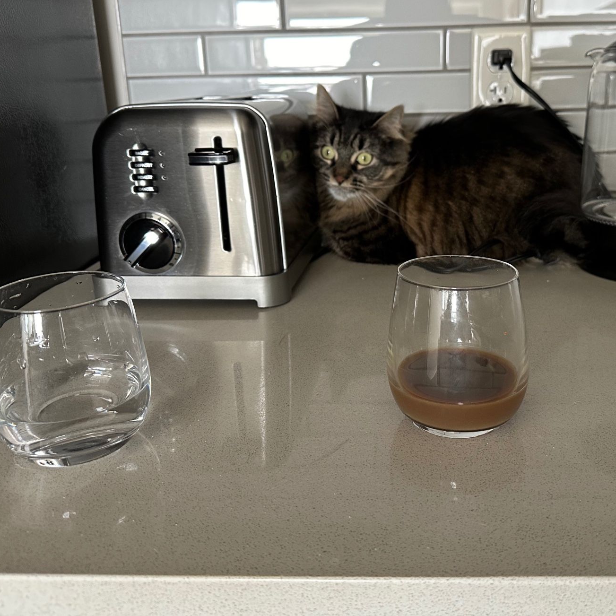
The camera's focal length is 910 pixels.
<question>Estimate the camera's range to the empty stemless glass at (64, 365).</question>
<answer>56.7 centimetres.</answer>
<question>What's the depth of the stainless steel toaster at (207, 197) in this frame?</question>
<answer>76.7 centimetres.</answer>
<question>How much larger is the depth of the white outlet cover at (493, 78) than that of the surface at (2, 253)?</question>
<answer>19.1 centimetres.</answer>
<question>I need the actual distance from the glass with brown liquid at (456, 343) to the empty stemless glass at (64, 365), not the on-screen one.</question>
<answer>24.4 centimetres.</answer>
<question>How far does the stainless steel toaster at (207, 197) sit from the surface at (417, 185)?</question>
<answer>27.8 centimetres.</answer>
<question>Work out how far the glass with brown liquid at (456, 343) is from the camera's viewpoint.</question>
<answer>55.9 centimetres.</answer>
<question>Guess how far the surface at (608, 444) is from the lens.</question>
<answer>56.7 centimetres.</answer>
